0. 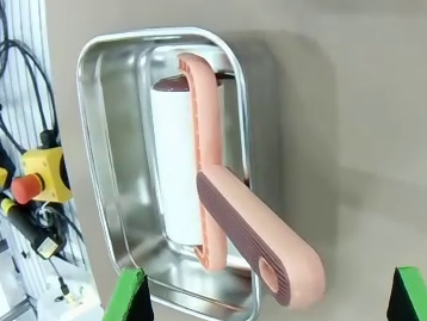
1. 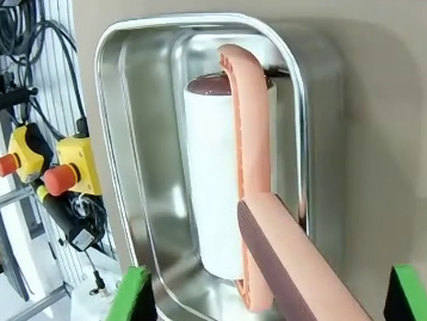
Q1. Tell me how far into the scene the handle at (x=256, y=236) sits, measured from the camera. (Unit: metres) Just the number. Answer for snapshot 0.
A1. 0.167

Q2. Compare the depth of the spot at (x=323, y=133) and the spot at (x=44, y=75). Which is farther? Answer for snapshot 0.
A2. spot at (x=44, y=75)

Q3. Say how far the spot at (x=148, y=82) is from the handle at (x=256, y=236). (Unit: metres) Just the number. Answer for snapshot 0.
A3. 0.177

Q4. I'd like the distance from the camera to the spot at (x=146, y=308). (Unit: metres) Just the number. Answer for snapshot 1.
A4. 0.129

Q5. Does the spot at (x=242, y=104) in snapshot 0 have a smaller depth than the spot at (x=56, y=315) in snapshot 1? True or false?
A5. True

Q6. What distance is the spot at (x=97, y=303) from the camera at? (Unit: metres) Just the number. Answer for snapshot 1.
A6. 0.692

